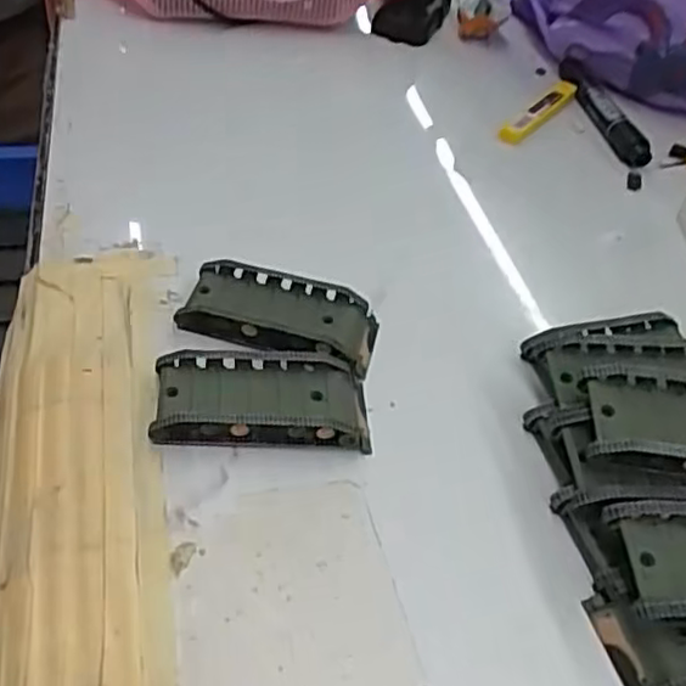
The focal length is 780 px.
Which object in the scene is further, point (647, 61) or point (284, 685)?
point (647, 61)

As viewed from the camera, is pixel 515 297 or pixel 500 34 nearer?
pixel 515 297

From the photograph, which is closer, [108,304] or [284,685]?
[284,685]

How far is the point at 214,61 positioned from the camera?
685 millimetres

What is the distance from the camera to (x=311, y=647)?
0.29 m

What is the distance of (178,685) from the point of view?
27.0cm

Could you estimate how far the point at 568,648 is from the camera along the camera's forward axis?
31.4cm

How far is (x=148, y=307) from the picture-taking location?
0.40 metres

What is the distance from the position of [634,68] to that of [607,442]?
1.312 feet

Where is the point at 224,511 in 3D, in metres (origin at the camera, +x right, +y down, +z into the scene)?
(-0.050, 0.070, 0.323)

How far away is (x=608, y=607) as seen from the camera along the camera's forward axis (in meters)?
0.32

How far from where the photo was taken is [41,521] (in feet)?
0.97

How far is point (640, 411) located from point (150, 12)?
1.636 feet

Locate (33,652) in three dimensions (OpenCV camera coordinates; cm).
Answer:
(-10.7, 10.6, 26.1)

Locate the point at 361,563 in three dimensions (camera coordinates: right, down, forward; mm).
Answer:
(7, 89, 320)

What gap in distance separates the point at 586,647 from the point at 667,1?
483 mm

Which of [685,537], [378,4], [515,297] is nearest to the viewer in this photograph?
[685,537]

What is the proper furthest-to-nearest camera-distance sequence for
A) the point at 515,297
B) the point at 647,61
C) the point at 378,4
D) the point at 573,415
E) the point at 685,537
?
1. the point at 378,4
2. the point at 647,61
3. the point at 515,297
4. the point at 573,415
5. the point at 685,537

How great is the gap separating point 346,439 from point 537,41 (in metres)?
0.52

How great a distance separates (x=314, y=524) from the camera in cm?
32.6

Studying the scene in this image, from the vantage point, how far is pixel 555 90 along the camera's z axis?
0.62 metres

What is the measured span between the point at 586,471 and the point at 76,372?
9.06 inches

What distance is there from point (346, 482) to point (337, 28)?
0.46 m
